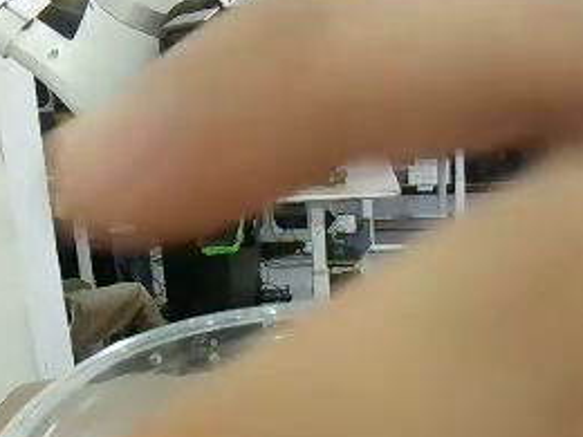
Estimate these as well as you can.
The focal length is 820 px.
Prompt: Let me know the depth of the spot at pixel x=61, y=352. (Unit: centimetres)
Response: It's roughly 197.7 centimetres from the lens.

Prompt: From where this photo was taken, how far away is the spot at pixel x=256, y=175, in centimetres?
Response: It's roughly 7.9 centimetres from the lens.

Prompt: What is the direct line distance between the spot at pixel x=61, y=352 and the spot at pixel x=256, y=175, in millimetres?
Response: I'd say 2012 millimetres.

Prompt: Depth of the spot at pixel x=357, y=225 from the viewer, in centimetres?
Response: Looks like 394.8 centimetres.

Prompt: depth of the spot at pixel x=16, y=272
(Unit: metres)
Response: The depth is 1.804 metres.

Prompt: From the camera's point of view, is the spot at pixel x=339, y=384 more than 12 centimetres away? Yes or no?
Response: No.

